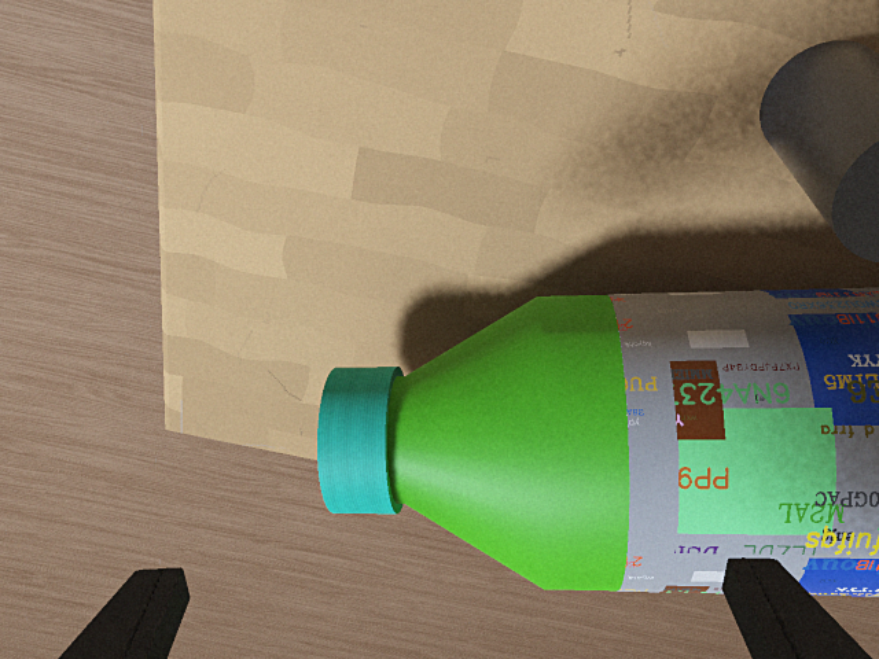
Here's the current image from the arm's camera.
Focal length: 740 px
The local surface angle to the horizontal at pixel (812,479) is 29 deg.
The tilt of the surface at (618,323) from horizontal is 89 deg.
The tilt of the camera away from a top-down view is 36 deg.
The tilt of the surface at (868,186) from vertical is 90 deg.
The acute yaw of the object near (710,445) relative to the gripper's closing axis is 3 deg.
